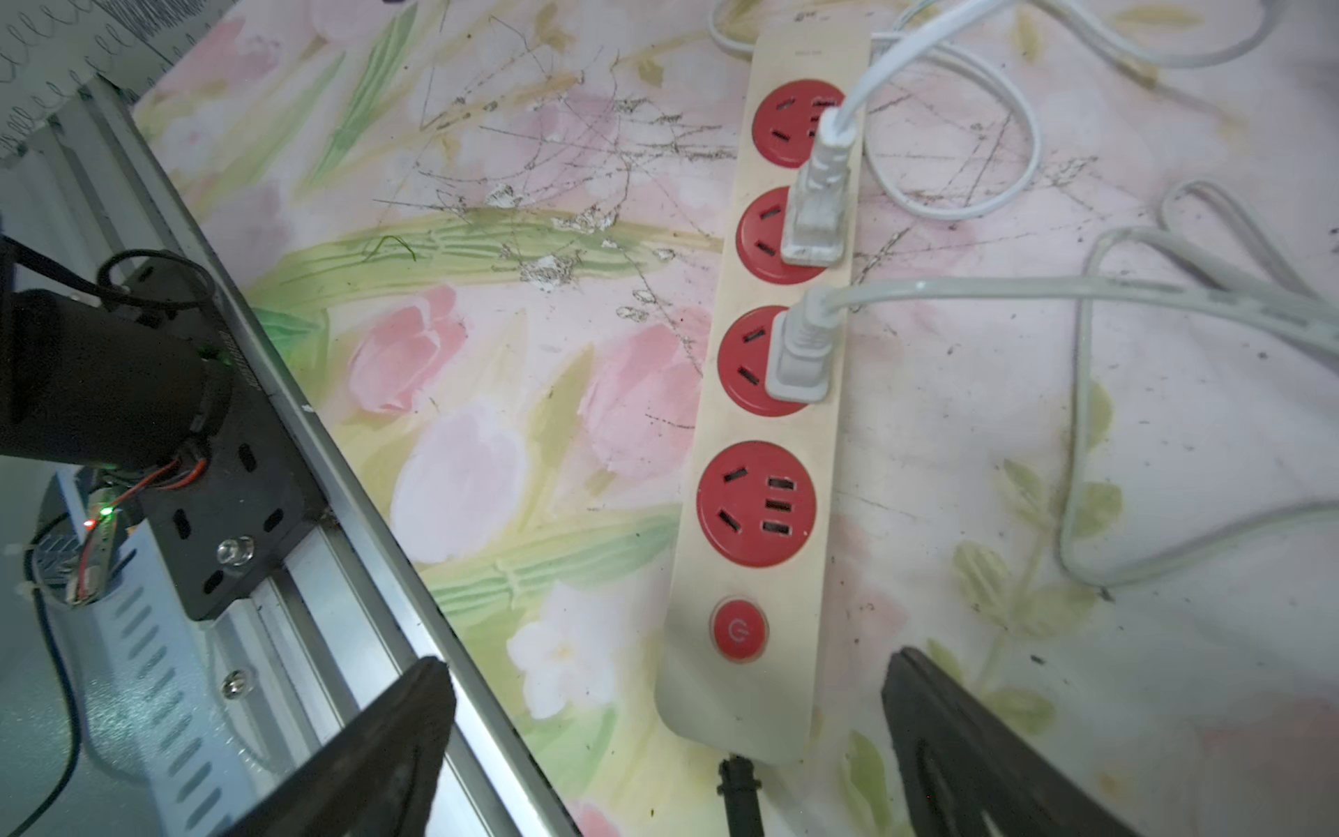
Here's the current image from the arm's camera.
- Width of the button please.
- 1.6 cm.
- From where this photo was taken, how far away is the tabletop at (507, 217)?
- 23.6 cm.
- Which has the larger distance to the camera, the power strip or the aluminium rail?
- The aluminium rail.
- What's the depth of the button in this frame?
- 14.0 cm.
